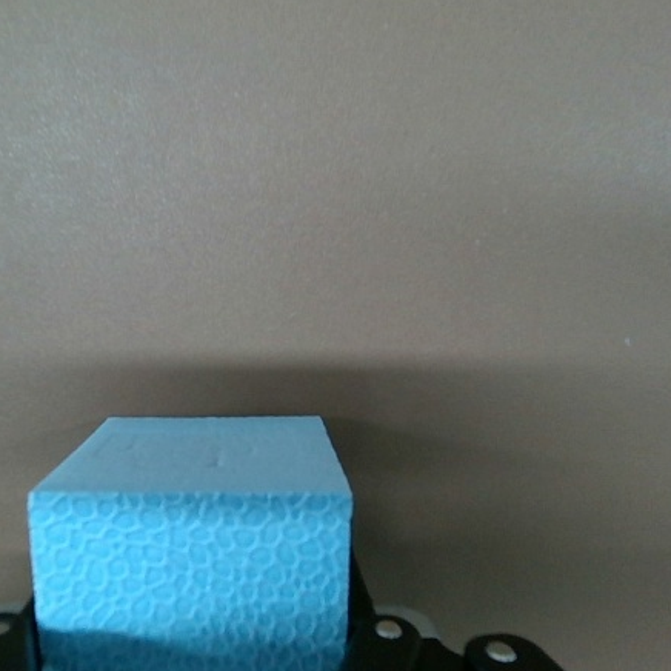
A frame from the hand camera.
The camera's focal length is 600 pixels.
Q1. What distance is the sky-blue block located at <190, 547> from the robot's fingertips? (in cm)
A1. 6.3 cm

